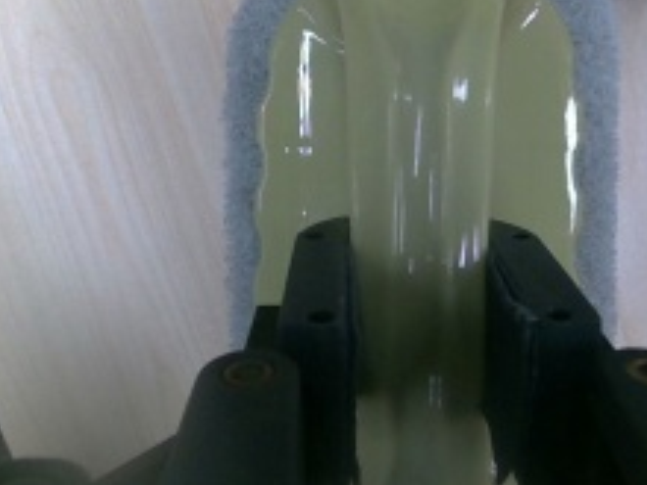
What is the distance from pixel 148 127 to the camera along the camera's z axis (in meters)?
0.22

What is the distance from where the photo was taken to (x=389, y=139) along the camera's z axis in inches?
3.56

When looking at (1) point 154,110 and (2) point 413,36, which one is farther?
(1) point 154,110

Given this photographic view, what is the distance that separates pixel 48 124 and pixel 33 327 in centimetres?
7.4

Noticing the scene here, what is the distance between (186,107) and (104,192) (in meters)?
0.04

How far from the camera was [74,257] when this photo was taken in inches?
9.06

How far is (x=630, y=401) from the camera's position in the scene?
0.07 m

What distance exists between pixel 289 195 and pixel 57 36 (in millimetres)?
140

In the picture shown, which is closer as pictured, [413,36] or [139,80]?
[413,36]

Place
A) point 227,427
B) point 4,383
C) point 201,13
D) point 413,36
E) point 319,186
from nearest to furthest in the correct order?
1. point 227,427
2. point 413,36
3. point 319,186
4. point 201,13
5. point 4,383

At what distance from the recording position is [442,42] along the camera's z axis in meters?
0.09

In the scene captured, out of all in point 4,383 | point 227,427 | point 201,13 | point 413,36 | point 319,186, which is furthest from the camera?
point 4,383

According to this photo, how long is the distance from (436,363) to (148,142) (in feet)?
0.51

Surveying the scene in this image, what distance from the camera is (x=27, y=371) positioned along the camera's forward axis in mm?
242

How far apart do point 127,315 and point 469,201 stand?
17.2 cm

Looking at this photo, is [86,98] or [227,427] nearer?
[227,427]

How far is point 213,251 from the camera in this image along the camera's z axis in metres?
0.22

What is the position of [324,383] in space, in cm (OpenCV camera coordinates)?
(0.0, 1.7, 7.7)

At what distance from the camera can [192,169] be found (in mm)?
218

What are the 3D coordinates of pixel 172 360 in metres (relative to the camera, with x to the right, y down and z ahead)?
(-0.055, 0.043, 0.236)

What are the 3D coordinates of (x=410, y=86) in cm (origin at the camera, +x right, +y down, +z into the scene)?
(1.2, -2.2, 9.0)

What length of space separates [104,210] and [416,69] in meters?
0.16

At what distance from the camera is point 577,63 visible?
0.367ft
